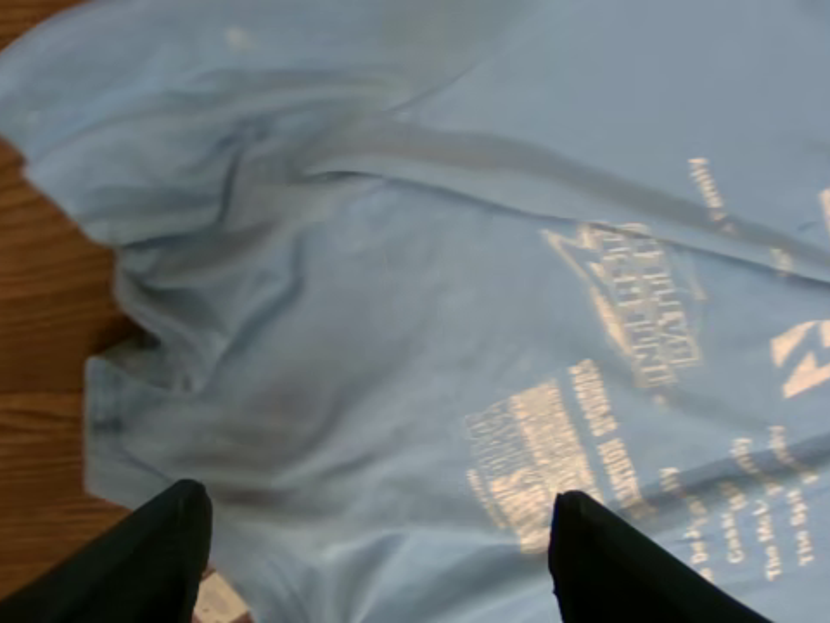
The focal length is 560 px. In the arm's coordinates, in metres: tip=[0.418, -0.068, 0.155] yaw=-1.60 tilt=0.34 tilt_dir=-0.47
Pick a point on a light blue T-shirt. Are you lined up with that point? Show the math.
Light blue T-shirt: pixel (517, 234)
Going straight down, the gripper lands at: (328, 335)
Offset right in the picture ≈ 0.086 m
Offset up in the picture ≈ 0.045 m
Picture right, in the arm's axes = (cos(yaw), sin(yaw)) = (cos(-1.60), sin(-1.60)) = (-0.029, -1.000)
Picture up, in the arm's axes = (-sin(yaw), cos(yaw)) = (1.000, -0.029)
Move = offset right × picture right + offset up × picture up = 0.086 × (-0.029, -1.000) + 0.045 × (1.000, -0.029) = (0.043, -0.087) m
New position = tip + move = (0.418, -0.068) + (0.043, -0.087) = (0.461, -0.155) m
Length of the move = √(0.043² + (-0.087)²) = 0.097 m
Lined up (within 0.02 m)? 0.097 ≥ 0.02, so no
